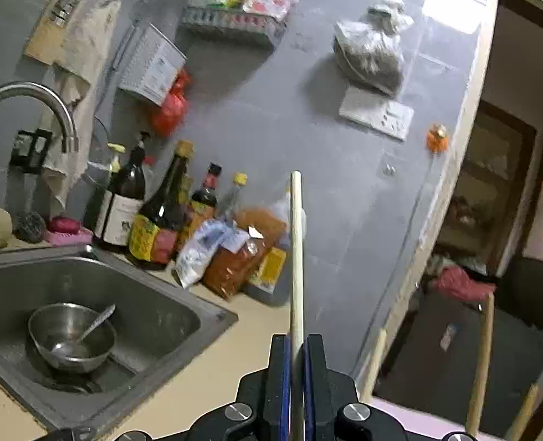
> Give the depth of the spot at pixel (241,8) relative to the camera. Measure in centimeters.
75.7 cm
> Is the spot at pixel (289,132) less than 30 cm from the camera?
No
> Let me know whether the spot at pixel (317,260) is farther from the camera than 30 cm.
Yes
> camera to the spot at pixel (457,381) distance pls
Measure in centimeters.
103.0 cm
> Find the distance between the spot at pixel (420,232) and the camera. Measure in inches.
29.7 in
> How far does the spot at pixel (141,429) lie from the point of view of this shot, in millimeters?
233 mm
